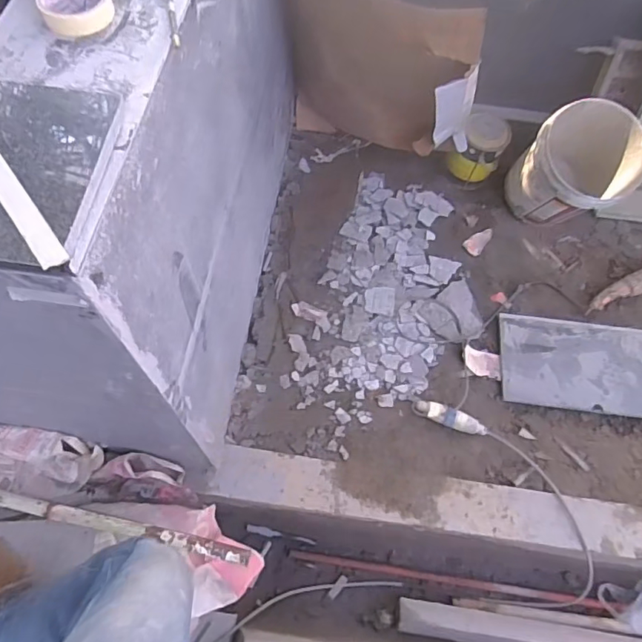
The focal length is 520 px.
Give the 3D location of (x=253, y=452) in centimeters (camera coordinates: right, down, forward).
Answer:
(-17.6, 34.1, 134.6)

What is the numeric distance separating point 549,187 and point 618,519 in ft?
2.812

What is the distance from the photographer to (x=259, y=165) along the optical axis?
1.288 metres

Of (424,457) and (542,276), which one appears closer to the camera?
(424,457)

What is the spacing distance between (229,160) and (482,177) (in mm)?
931

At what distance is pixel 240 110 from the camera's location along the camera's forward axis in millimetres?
1000

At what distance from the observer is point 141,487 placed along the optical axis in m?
1.252

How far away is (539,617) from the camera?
1.356 meters

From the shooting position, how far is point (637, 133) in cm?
133.1

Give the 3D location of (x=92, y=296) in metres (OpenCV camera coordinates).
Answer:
(-0.234, -0.025, 0.532)

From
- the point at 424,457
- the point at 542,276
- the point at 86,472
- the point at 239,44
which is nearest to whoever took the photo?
the point at 239,44

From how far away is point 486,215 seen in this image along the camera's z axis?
64.50 inches

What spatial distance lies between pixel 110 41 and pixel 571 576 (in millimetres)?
1570

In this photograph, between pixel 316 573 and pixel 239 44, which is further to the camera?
pixel 316 573

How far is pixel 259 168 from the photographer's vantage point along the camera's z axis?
1288 millimetres

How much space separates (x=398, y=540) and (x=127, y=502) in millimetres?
739

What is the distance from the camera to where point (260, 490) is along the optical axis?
1.300 metres

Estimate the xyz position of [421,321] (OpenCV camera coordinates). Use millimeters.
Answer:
(286, 1, 1481)

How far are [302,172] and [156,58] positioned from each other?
1.091 m

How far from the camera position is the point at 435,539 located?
146.4 centimetres

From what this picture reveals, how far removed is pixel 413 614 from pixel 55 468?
96.4 cm

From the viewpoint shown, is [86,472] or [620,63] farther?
[620,63]

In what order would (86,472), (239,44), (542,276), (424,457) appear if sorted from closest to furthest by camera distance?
1. (239,44)
2. (86,472)
3. (424,457)
4. (542,276)
